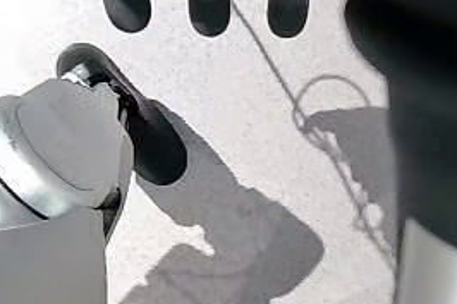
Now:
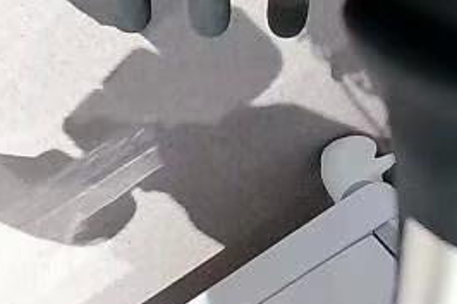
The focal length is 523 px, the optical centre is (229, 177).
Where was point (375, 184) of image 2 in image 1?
out of view
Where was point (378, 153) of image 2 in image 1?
out of view
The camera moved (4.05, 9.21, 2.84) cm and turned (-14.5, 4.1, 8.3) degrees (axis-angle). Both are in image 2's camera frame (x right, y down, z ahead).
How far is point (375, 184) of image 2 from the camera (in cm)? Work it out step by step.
In image 1: out of view, so can't triangulate
Depth by eye ~ 70.0 cm
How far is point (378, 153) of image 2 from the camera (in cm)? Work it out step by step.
In image 1: out of view, so can't triangulate
Depth by eye ~ 82.0 cm
